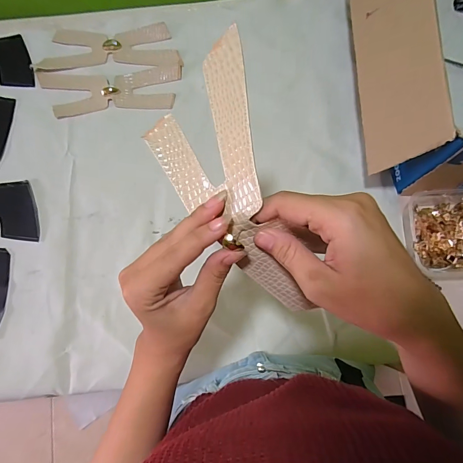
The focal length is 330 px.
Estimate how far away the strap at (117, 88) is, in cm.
53.4
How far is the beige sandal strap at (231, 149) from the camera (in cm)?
22.2
